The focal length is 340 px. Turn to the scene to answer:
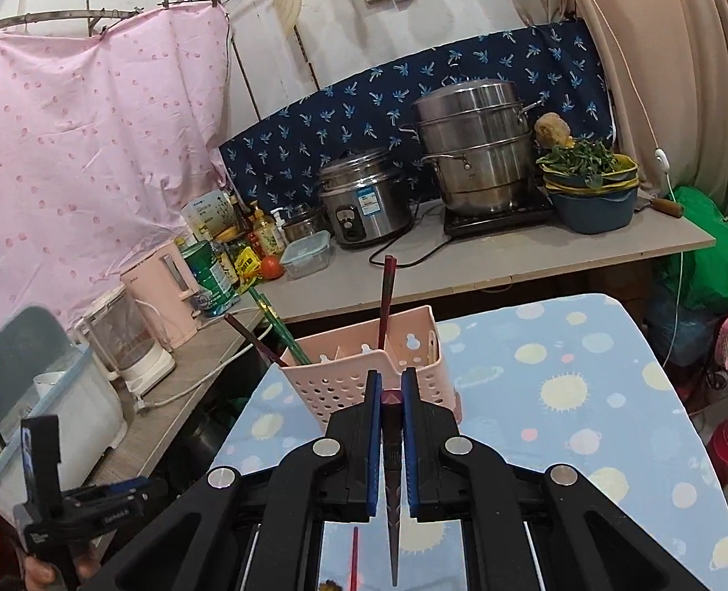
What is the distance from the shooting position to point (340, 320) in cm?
77.1

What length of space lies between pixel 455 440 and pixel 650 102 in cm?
112.8

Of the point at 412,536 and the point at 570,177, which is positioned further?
the point at 570,177

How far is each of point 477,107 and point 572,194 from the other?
0.278m

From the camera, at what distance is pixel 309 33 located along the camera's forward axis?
0.998 m

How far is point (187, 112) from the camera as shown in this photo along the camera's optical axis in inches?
39.03

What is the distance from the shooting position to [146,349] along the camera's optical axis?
682 millimetres

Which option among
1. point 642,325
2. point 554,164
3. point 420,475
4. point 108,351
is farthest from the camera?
point 642,325

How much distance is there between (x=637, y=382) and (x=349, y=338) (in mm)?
375

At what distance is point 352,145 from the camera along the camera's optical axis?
1.109 m

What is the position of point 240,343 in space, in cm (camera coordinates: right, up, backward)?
(-27.2, -10.4, -70.5)

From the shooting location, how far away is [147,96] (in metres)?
0.851

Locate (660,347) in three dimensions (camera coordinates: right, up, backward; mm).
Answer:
(872, -155, -707)

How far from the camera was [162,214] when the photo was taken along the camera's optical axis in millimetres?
989

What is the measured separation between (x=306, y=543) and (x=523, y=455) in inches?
13.58

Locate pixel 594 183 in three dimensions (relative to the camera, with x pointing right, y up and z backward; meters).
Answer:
(0.436, 0.217, -0.512)

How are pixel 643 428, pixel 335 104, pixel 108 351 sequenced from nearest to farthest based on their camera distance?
pixel 643 428
pixel 108 351
pixel 335 104

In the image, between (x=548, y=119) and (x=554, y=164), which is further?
(x=548, y=119)

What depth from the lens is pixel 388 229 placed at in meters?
0.950

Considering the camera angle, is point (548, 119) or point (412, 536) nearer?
point (412, 536)

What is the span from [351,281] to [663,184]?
992 millimetres

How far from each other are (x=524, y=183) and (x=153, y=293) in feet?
3.114

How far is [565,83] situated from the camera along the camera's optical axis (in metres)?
0.751
